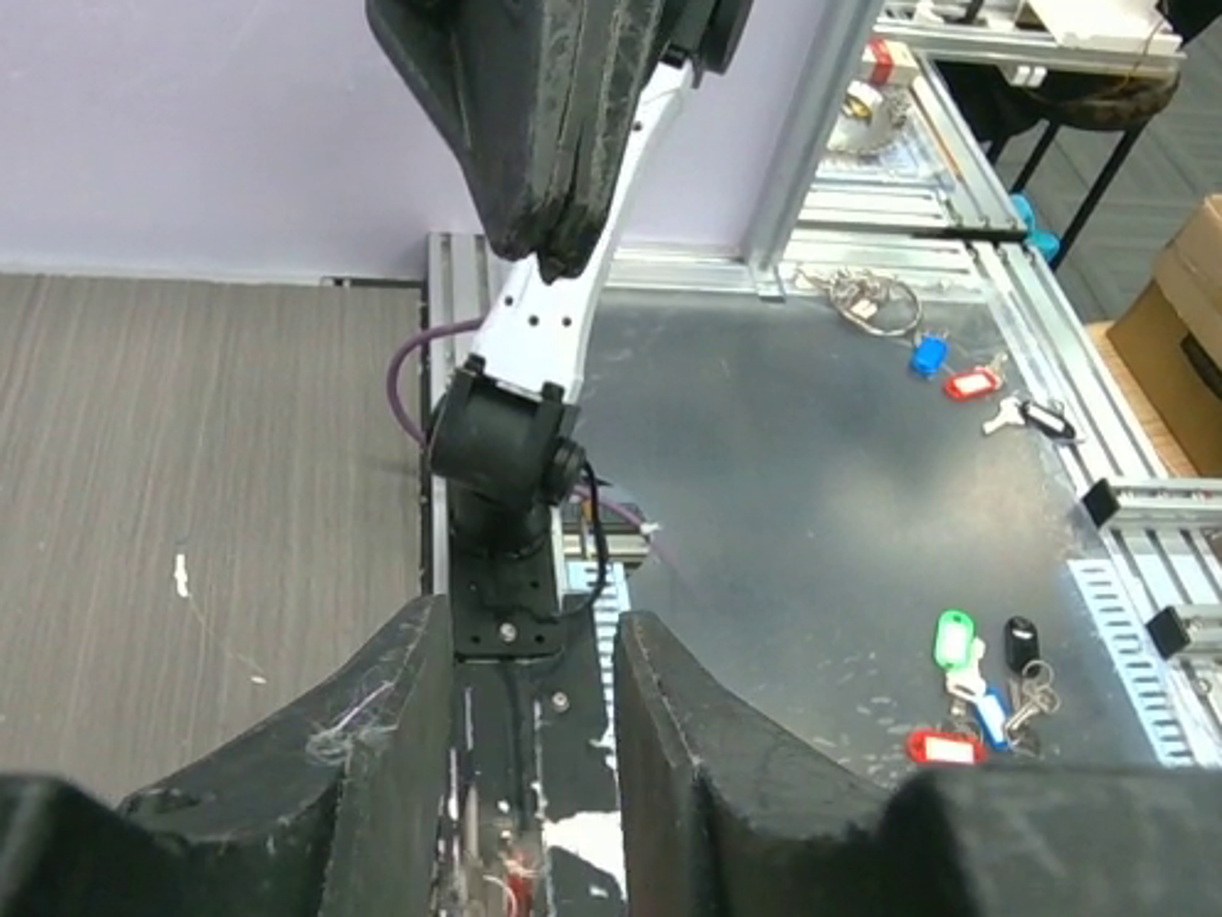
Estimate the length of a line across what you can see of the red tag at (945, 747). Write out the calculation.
True span ≈ 5.0 cm
Endpoints: (907, 745), (983, 749)
Apparent span = √((983 − 907)² + (749 − 745)²) = 76 px
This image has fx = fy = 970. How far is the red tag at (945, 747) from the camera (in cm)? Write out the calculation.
Depth = focal length × true span / apparent span = 970 × 5.0 / 76 = 63.8 cm
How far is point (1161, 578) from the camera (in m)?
0.709
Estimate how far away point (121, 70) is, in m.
0.686
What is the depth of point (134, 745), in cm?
54.3
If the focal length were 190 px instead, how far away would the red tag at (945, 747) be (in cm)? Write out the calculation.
Depth = focal length × true span / apparent span = 190 × 5.0 / 76 = 12.5 cm
